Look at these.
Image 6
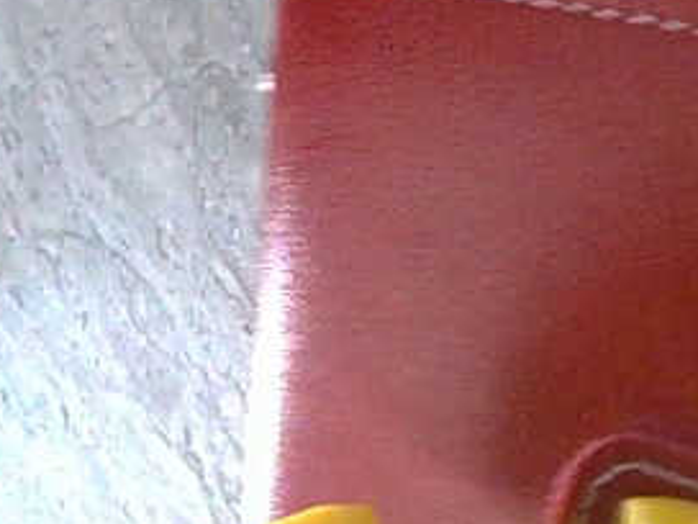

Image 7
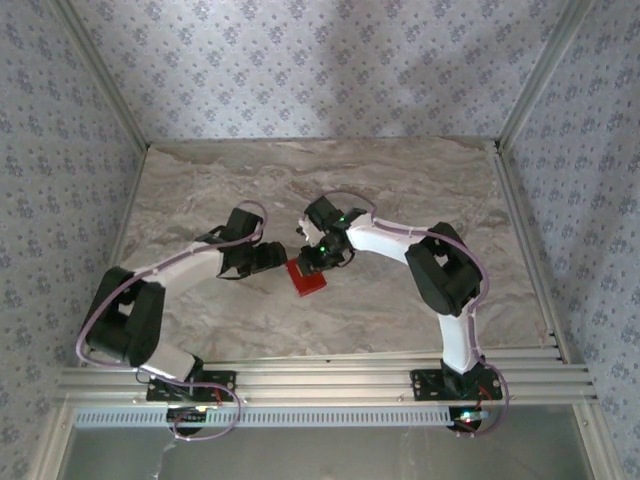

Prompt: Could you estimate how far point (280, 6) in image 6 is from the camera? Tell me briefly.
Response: Point (280, 6) in image 6 is at a depth of 99 millimeters.

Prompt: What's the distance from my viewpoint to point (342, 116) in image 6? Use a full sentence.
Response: Point (342, 116) in image 6 lies at roughly 98 millimeters from the camera.

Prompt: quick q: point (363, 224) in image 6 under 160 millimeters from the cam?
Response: yep

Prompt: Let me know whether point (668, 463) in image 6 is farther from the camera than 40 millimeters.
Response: yep

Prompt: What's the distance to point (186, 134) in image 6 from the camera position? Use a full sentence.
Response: Seen from the camera, point (186, 134) in image 6 lies at a depth of 140 millimeters.

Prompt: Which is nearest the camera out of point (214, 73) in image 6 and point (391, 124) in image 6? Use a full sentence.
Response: Comparing how far point (214, 73) in image 6 and point (391, 124) in image 6 are from the camera, the nearer is point (391, 124) in image 6.

